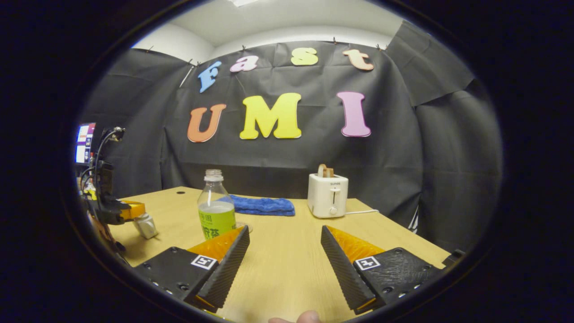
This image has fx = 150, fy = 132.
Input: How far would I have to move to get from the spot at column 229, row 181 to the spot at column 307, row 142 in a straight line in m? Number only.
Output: 0.518
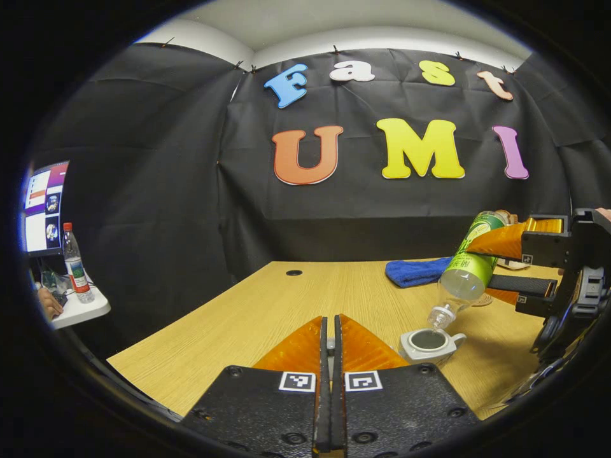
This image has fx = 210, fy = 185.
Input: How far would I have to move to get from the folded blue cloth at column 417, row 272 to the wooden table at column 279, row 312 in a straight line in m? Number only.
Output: 0.353
